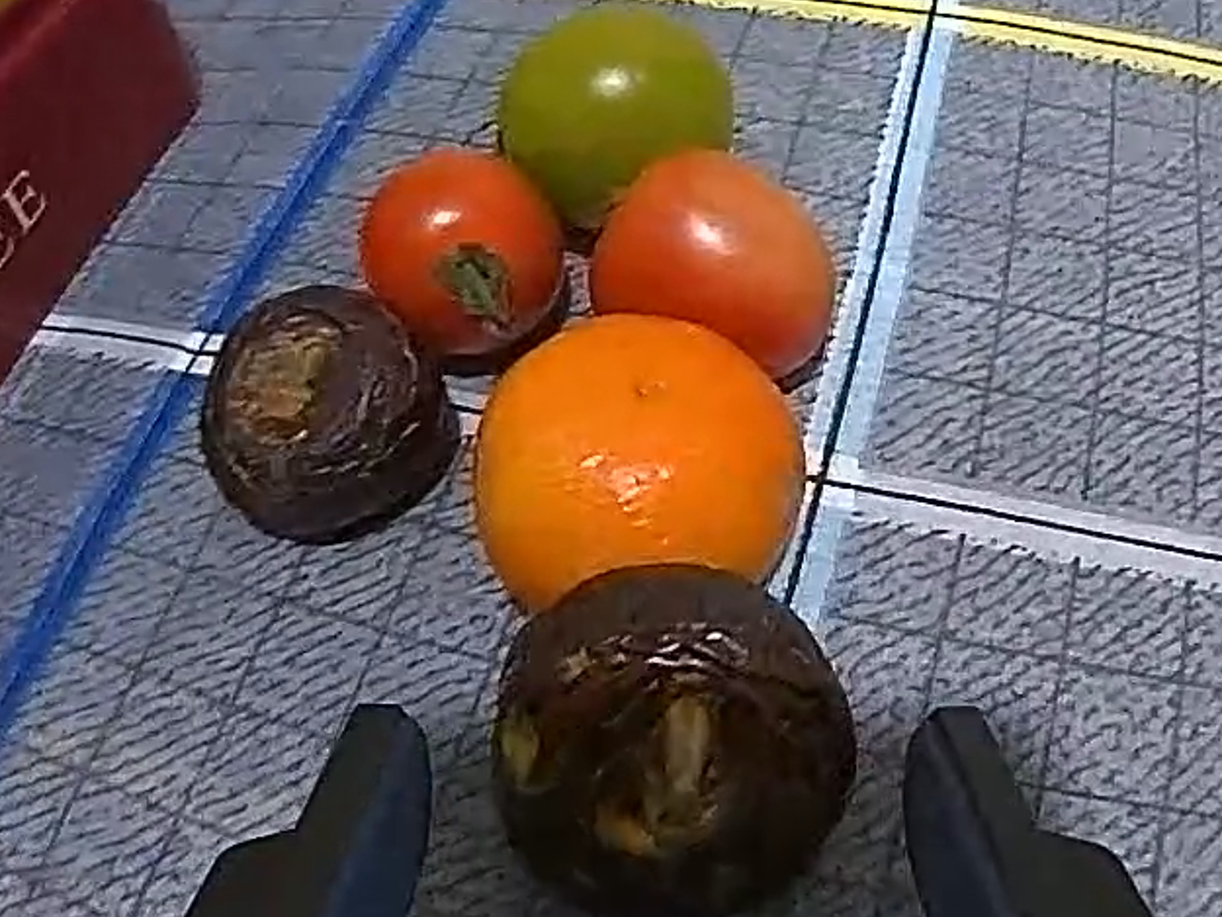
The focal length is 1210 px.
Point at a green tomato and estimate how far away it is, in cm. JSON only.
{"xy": [611, 90], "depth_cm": 17.2}
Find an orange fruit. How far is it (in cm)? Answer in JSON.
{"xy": [632, 444], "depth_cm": 13.4}
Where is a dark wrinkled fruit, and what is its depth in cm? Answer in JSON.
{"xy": [675, 726], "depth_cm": 11.2}
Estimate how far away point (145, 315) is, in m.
0.196
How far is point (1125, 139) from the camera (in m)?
0.201
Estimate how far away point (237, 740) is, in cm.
14.9
